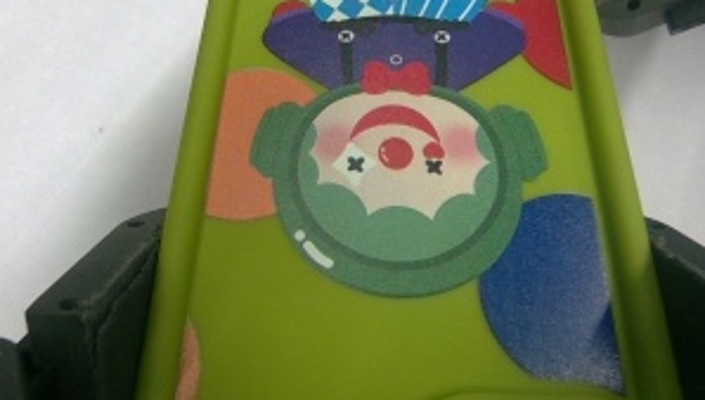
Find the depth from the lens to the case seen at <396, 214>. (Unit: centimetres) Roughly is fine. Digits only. 8
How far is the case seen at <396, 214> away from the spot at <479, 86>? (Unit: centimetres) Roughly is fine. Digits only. 3
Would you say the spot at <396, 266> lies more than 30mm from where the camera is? Yep
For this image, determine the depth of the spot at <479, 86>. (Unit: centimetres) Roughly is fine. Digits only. 8
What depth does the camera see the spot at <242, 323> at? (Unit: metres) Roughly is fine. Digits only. 0.07
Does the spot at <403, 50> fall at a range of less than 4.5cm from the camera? Nope
